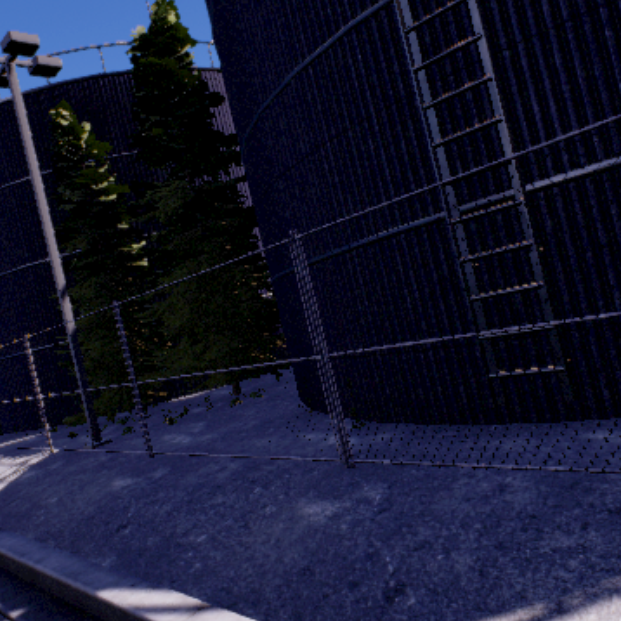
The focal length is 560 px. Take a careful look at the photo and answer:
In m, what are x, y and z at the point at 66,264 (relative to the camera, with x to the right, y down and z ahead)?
(-7.96, -1.54, 18.16)

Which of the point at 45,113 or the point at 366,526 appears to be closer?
the point at 366,526

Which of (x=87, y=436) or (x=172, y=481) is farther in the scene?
(x=87, y=436)

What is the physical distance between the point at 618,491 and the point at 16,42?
48.9ft

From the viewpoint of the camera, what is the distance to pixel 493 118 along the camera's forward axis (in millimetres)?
6605

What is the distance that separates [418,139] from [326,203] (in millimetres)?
2111

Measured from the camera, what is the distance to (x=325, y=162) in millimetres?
9107

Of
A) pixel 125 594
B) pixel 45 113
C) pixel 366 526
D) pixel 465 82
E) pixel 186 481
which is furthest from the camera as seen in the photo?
pixel 45 113

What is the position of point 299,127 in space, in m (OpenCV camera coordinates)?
(-0.19, -3.19, 9.52)

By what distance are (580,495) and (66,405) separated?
64.1ft

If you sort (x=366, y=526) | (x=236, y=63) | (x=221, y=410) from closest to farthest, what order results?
(x=366, y=526) < (x=236, y=63) < (x=221, y=410)

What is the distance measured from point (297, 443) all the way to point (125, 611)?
4916mm

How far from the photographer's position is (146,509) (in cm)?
802

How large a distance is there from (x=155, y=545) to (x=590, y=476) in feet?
16.5

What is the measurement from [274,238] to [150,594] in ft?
26.3

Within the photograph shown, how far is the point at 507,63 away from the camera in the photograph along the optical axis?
266 inches

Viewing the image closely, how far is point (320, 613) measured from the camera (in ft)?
15.1

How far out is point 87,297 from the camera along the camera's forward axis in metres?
17.4

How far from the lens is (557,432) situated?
6671mm

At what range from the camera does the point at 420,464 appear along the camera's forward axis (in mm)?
6440

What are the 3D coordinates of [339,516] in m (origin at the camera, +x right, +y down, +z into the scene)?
(0.30, 2.13, 5.85)

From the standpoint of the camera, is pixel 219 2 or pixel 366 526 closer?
pixel 366 526

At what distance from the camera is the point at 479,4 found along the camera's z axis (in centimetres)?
654
